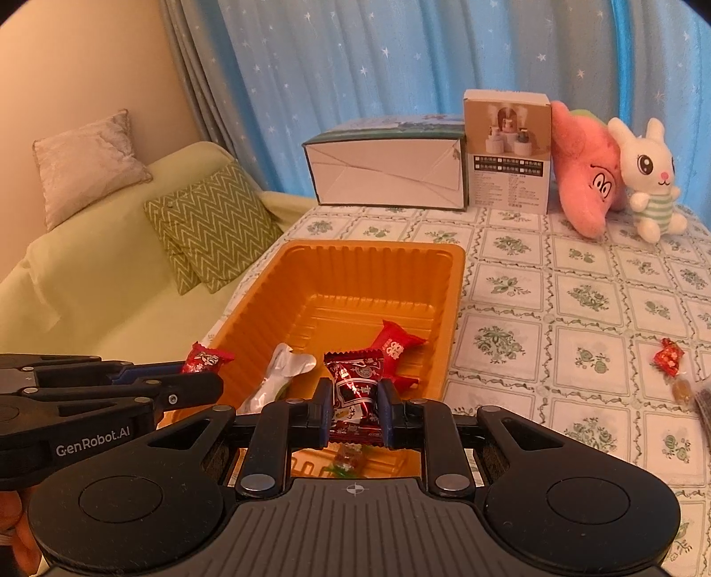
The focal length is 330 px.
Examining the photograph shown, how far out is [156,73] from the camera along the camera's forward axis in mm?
1030

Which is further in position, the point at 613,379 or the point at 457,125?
the point at 457,125

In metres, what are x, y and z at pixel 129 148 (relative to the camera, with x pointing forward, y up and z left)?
(0.974, 0.622, 0.882)

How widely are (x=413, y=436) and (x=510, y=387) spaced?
0.22 metres

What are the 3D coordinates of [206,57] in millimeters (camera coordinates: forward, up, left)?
(955, 1005, 593)

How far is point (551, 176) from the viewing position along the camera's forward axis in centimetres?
47.7

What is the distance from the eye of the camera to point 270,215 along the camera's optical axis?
123.2 cm

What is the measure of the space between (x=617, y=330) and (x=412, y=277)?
24.5 cm

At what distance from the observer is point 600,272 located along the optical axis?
34.2cm

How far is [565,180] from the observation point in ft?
1.35

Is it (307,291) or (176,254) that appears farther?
(176,254)

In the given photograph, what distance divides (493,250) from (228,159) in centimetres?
120.8

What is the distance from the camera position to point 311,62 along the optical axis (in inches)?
32.50

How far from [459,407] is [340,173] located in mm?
441

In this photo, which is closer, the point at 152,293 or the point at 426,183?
the point at 426,183

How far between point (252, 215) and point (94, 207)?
0.62 metres

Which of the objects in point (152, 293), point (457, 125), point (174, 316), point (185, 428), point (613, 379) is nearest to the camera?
point (185, 428)

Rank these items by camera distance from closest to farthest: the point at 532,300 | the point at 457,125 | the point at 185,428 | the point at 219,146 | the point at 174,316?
the point at 185,428 < the point at 532,300 < the point at 457,125 < the point at 174,316 < the point at 219,146

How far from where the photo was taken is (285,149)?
1173mm

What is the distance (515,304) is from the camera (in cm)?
33.9

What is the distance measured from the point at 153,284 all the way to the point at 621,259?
1382 millimetres

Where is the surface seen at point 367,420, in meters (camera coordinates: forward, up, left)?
(0.129, -0.046, -0.005)

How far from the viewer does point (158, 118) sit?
1138 millimetres
